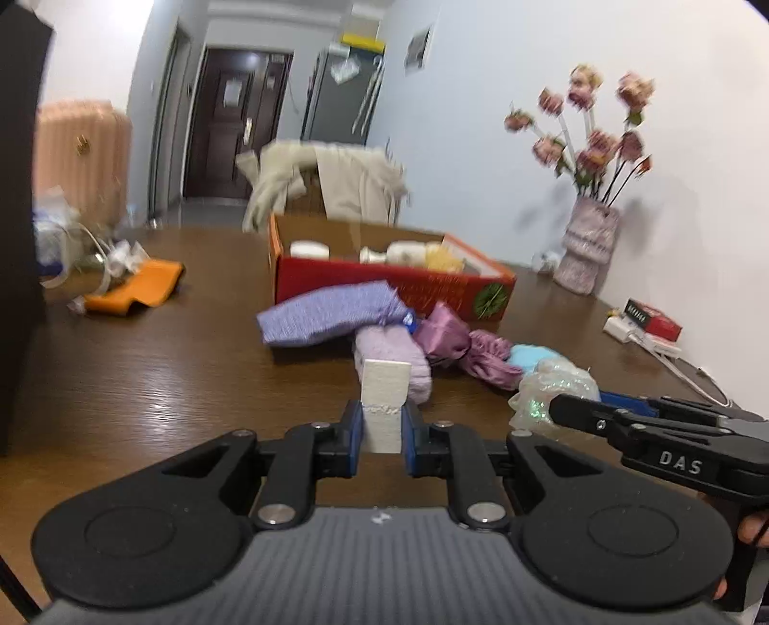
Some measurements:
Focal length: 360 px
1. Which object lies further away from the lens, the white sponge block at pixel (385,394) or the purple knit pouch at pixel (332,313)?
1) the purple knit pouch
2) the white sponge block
1) the purple knit pouch
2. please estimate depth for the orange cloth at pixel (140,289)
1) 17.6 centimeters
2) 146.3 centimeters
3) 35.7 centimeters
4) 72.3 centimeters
3) 35.7 centimeters
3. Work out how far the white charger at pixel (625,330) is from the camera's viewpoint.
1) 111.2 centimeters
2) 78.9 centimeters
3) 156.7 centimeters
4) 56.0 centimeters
4) 56.0 centimeters
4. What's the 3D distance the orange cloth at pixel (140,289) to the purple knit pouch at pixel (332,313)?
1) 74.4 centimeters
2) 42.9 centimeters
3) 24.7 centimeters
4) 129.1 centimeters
3) 24.7 centimeters
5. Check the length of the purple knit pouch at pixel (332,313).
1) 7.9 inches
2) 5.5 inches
2) 5.5 inches
